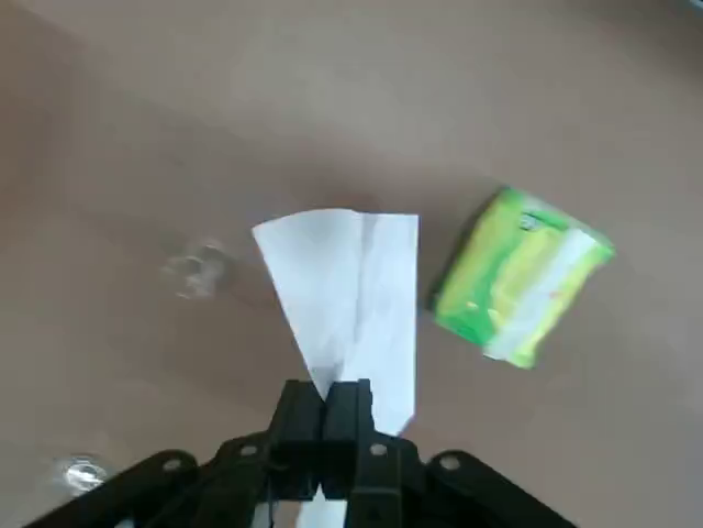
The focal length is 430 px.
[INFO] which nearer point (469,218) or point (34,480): Point (469,218)
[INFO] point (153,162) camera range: 382 millimeters
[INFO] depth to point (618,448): 460 millimeters
